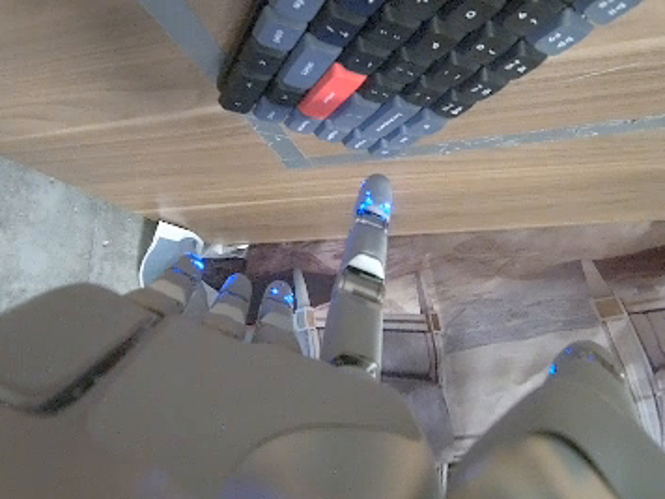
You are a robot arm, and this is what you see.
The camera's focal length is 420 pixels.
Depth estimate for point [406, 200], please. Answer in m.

~0.421 meters

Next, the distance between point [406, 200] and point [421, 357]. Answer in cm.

~18.6 centimeters

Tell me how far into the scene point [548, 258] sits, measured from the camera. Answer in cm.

~49.9 centimeters

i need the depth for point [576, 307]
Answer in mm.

~462 millimeters

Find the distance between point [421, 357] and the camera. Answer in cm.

~50.2 centimeters

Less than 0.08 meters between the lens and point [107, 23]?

No

